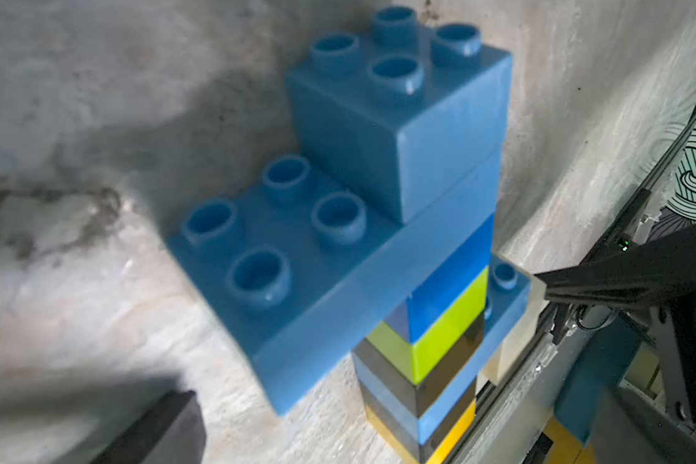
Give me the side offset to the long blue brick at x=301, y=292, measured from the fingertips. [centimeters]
Left 1.5 centimeters.
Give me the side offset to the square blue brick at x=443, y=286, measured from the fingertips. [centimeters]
Right 1.1 centimeters.
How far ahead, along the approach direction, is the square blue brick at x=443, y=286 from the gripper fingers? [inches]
0.6 inches.
